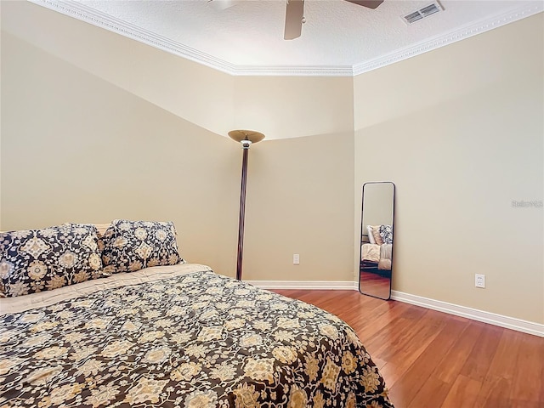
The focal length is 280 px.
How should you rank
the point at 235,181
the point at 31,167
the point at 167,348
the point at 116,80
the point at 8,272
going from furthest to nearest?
1. the point at 235,181
2. the point at 116,80
3. the point at 31,167
4. the point at 8,272
5. the point at 167,348

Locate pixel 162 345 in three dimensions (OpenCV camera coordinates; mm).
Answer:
(-381, 494, 965)

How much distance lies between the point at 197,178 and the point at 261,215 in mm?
856

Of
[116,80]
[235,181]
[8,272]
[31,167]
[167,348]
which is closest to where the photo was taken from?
[167,348]

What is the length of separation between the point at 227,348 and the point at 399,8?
292 cm

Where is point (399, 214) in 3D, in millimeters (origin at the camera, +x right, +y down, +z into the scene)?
(1396, 117, 3041)

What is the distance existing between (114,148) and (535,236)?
12.0ft

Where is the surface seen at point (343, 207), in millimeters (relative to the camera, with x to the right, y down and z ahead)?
(875, 47, 3373)

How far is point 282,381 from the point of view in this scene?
2.82ft

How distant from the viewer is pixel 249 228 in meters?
3.32

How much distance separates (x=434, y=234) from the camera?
2.79 meters

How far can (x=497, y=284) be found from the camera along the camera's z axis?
243 centimetres

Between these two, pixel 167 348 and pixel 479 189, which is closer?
pixel 167 348

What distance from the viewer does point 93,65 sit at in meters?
2.41

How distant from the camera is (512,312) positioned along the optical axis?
2.35 metres

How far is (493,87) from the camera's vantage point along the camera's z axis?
8.16 feet

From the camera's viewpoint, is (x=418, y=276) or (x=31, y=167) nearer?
(x=31, y=167)

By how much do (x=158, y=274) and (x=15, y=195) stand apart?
1270 mm

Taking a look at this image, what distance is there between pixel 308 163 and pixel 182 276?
208 centimetres

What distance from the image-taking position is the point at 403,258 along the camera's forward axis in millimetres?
3002

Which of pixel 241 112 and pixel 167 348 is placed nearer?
pixel 167 348

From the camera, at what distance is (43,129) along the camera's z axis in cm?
217

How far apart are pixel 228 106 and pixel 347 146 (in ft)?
5.00
